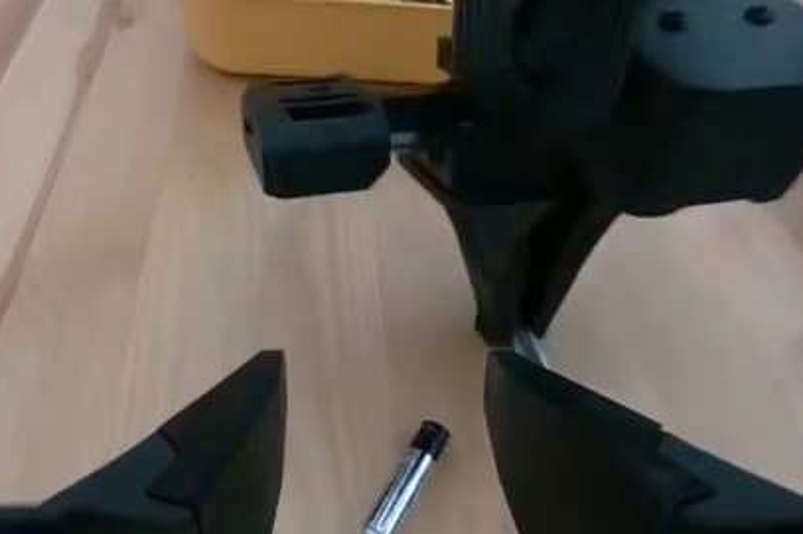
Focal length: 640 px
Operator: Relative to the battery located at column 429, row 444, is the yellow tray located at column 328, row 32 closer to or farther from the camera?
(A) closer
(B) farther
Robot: B
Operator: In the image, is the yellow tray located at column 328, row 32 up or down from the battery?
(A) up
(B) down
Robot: A
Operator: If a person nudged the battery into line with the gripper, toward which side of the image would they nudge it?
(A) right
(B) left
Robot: B
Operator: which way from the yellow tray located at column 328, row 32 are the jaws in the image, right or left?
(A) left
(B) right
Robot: B
